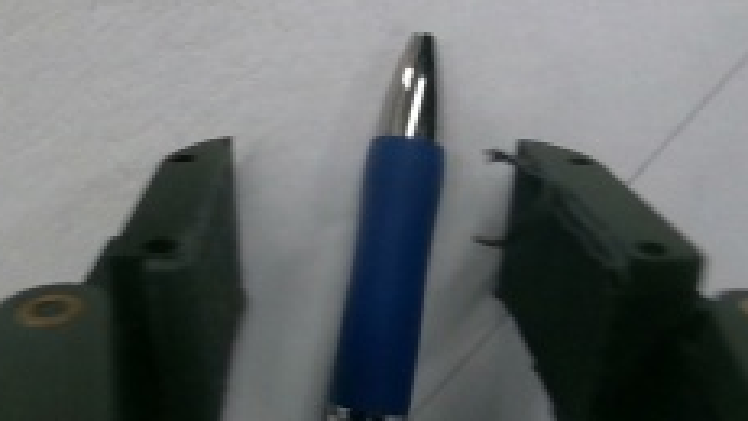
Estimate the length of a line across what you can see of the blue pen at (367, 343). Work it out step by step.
Actual size ≈ 1.0 cm
Edge pixels: (341, 340), (415, 350)
Size in pixels = √((415 − 341)² + (350 − 340)²) = 75 px
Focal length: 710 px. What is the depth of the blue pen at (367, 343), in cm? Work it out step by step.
Distance from the camera = focal length × actual size ÷ size in pixels = 710 × 1.0 ÷ 75 = 9.5 cm
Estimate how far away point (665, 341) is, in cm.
7.3
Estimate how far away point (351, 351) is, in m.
0.099
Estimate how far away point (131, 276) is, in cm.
7.2
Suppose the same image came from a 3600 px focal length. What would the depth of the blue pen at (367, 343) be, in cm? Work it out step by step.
Distance from the camera = focal length × actual size ÷ size in pixels = 3600 × 1.0 ÷ 75 = 48.0 cm
